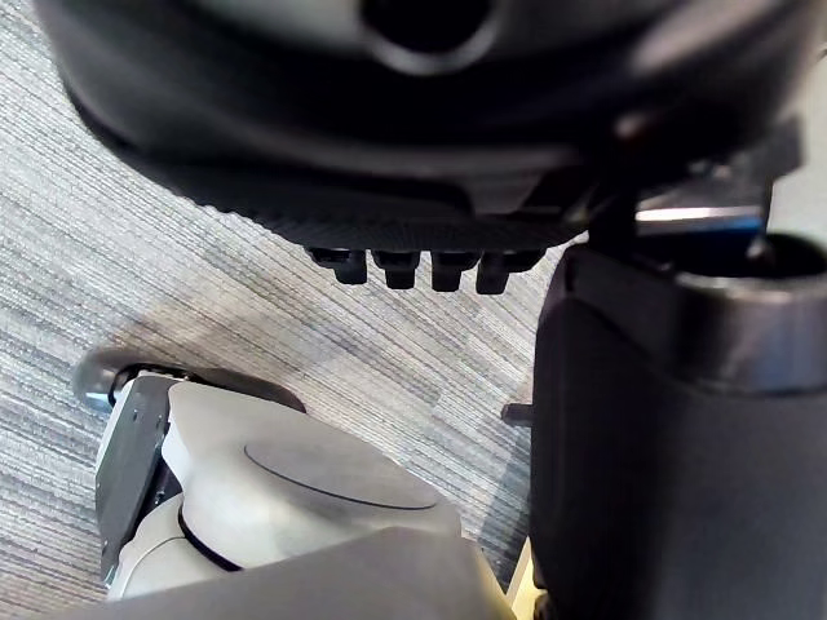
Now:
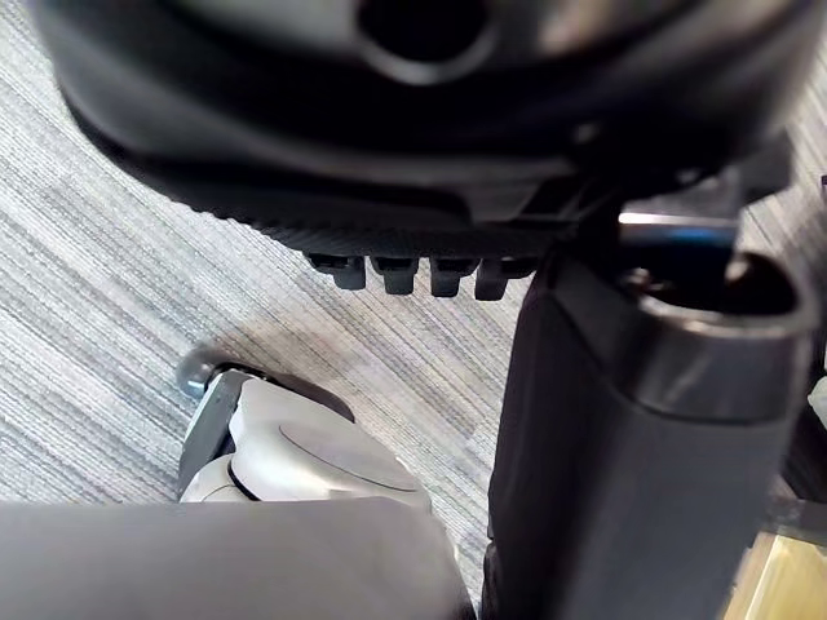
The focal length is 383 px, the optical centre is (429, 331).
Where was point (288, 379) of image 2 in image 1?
[217, 374]
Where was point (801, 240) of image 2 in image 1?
hidden
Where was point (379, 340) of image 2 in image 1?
[319, 314]
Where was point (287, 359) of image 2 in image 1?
[211, 351]
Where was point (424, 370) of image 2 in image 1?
[376, 340]
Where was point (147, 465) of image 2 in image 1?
[59, 502]
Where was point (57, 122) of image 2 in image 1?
out of view
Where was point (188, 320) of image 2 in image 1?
[73, 322]
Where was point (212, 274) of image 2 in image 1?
[93, 260]
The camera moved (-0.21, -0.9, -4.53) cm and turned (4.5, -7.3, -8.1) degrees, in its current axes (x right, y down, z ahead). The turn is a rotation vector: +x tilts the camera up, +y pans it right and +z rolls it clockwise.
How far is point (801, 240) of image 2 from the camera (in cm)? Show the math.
Same point in image 1: hidden, so can't triangulate
Depth ~ 75.4 cm
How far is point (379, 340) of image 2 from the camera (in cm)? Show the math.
Same point in image 1: (319, 314)
Lens distortion: small
With the camera's turn undone = (319, 314) rotated by (-4.5, 7.3, 8.1) degrees = (372, 333)
Shift in x = 372 - 379 = -7 px, too small to triangulate
Depth ~ 46.4 cm
